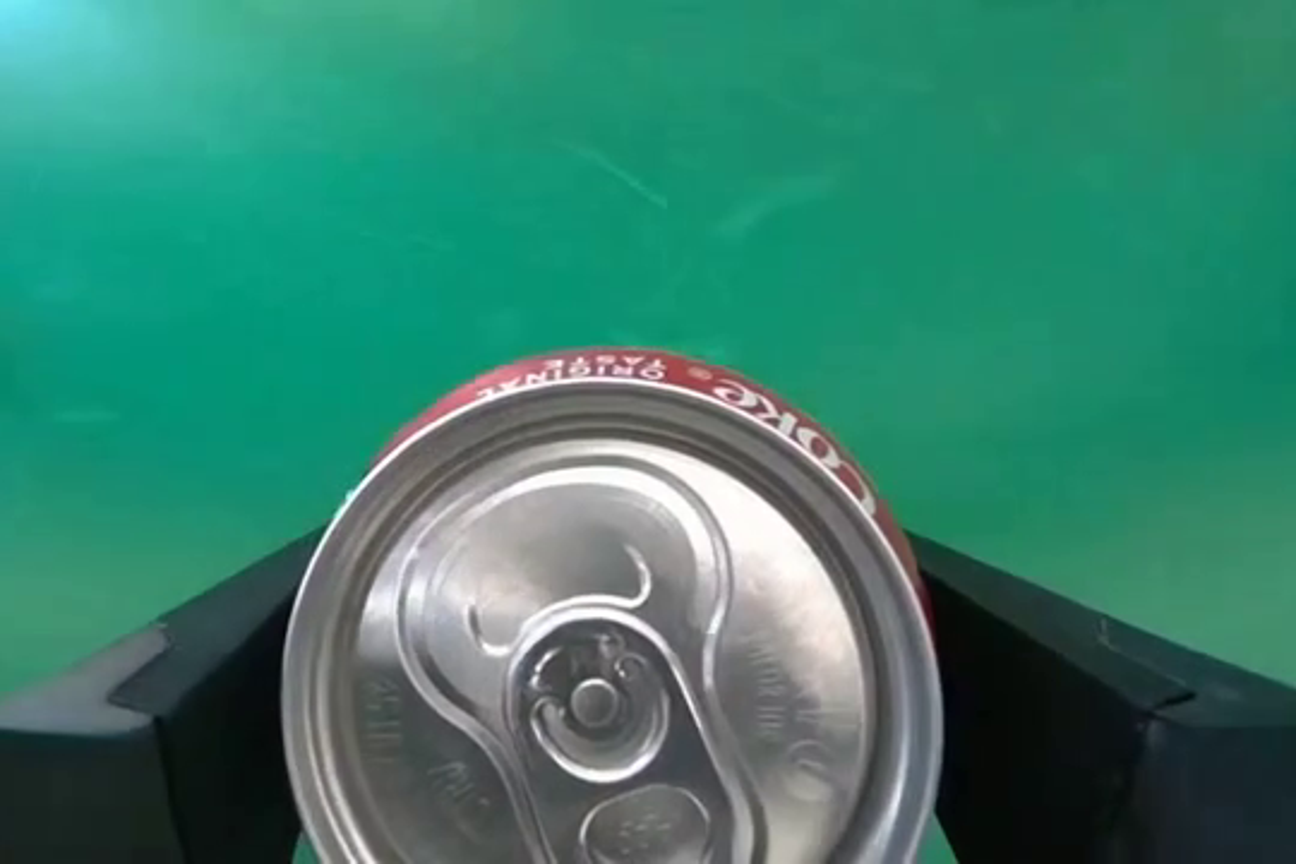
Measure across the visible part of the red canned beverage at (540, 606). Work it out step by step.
Real size ≈ 6.2 cm
Opposite edges: (296, 606), (920, 606)
Size in the image = 920 - 296 = 624 px
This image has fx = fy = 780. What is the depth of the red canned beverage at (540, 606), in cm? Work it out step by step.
Depth = focal length * real size / size in the image = 780 * 6.2 / 624 = 7.8 cm
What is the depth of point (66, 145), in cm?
29.3
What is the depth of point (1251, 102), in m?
0.217
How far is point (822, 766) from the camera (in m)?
0.079
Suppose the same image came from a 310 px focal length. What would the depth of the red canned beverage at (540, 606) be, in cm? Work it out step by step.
Depth = focal length * real size / size in the image = 310 * 6.2 / 624 = 3.1 cm
